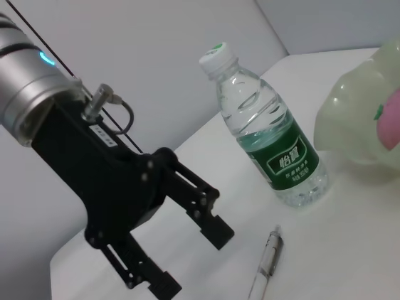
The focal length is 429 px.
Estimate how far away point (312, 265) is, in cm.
37.2
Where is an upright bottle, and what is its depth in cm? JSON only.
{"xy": [273, 142], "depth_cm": 40.4}
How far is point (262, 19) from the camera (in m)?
0.83
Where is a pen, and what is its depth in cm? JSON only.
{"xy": [260, 284], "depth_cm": 38.3}
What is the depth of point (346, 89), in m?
0.47
